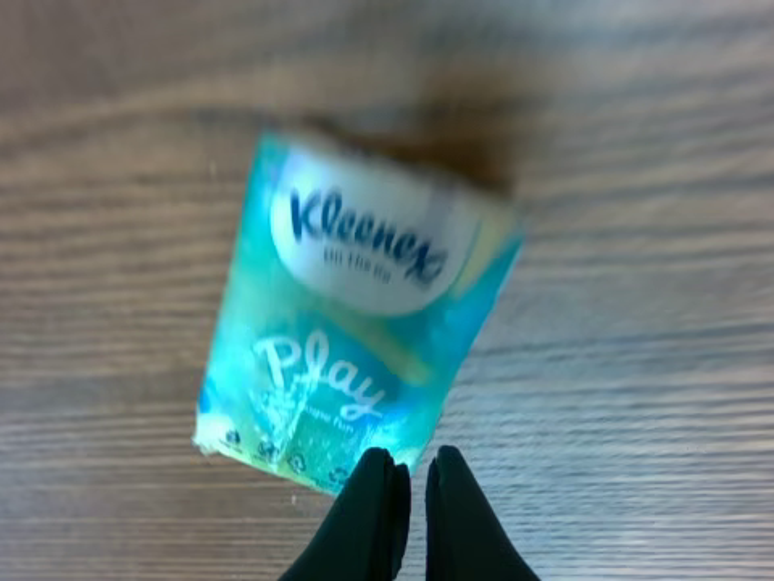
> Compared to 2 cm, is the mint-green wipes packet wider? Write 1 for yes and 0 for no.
1
